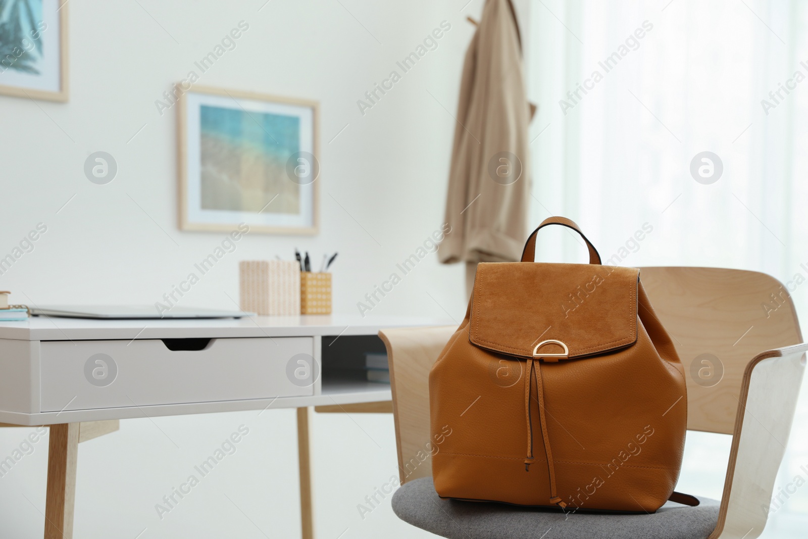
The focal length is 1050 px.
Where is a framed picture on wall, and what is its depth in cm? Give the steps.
Location: (247, 161)
Edges: (178, 92), (317, 226)
Span in the image = √((317 - 178)² + (226 - 92)²) = 193 px
True span ≈ 40.1 cm
Distance = focal length × true span / span in the image = 1050 × 40.1 / 193 = 218.2 cm
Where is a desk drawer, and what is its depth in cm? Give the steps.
Location: (168, 371)
Edges: (42, 376), (311, 354)
Span in the image = √((311 - 42)² + (376 - 354)²) = 270 px
True span ≈ 36.6 cm
Distance = focal length × true span / span in the image = 1050 × 36.6 / 270 = 142.3 cm
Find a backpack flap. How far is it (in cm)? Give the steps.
Location: (553, 308)
Edges: (472, 310), (635, 308)
Span in the image = √((635 - 472)² + (310 - 308)²) = 163 px
True span ≈ 19.2 cm
Distance = focal length × true span / span in the image = 1050 × 19.2 / 163 = 123.7 cm
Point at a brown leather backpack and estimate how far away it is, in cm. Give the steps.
Location: (560, 389)
Edges: (499, 263), (620, 510)
Span in the image = √((620 - 499)² + (510 - 263)²) = 275 px
True span ≈ 31.5 cm
Distance = focal length × true span / span in the image = 1050 × 31.5 / 275 = 120.3 cm
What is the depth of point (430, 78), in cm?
247.1
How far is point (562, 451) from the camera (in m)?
1.189
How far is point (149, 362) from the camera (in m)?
1.414
